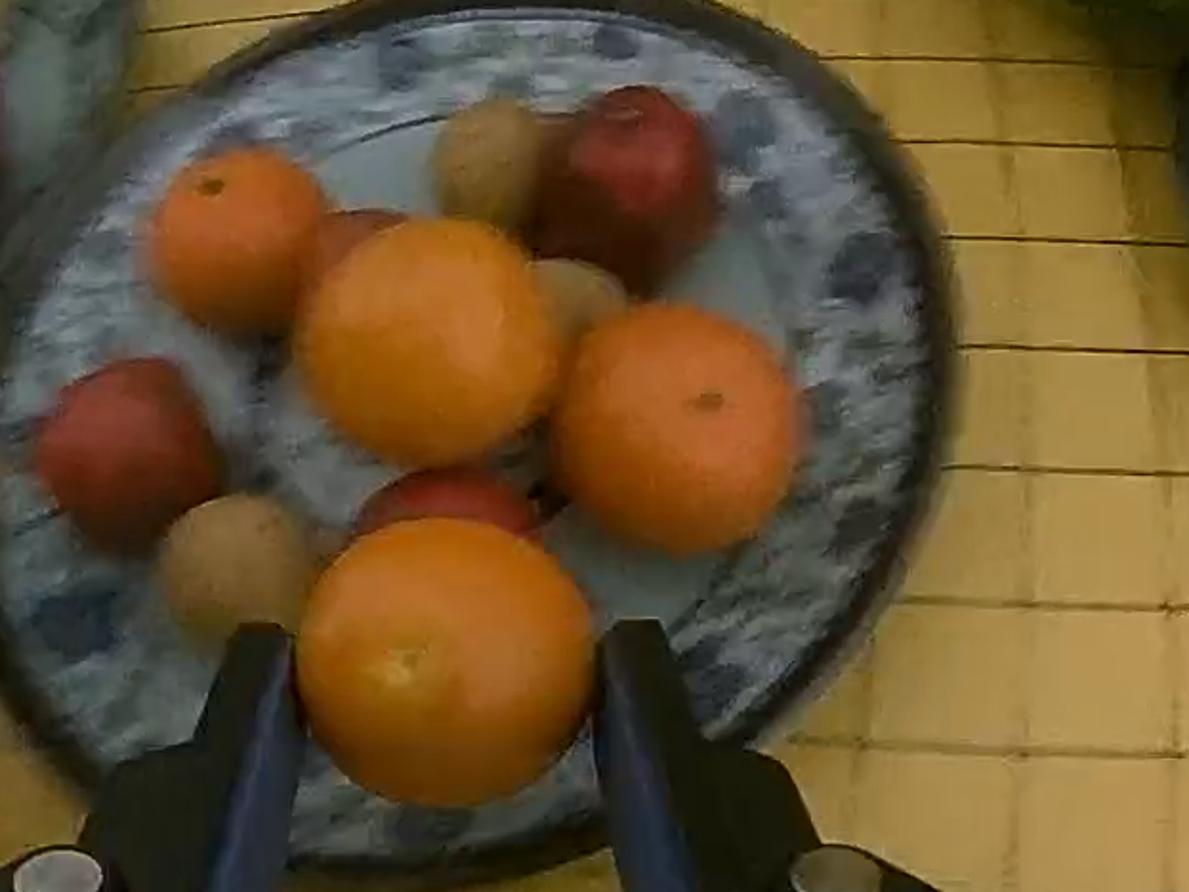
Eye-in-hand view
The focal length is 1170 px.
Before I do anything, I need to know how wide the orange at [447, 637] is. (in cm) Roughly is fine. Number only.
3

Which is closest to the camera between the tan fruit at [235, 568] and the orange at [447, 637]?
orange

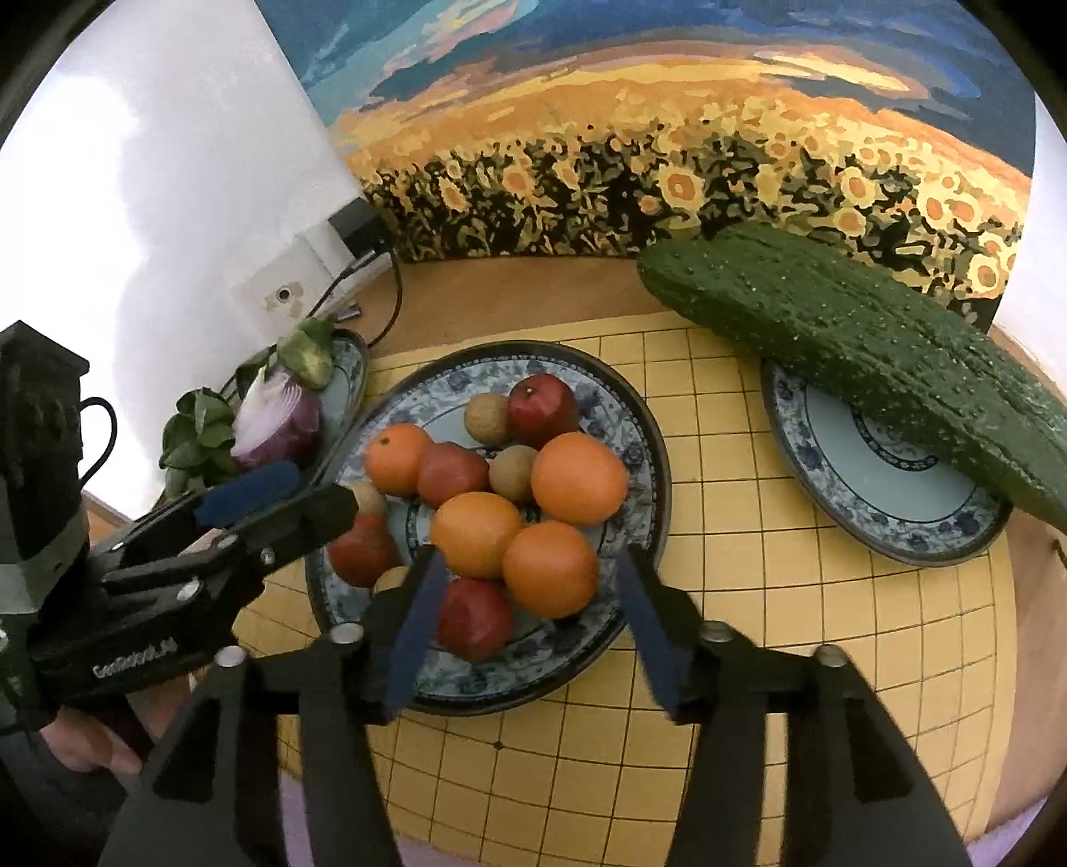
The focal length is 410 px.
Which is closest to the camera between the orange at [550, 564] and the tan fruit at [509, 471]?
orange

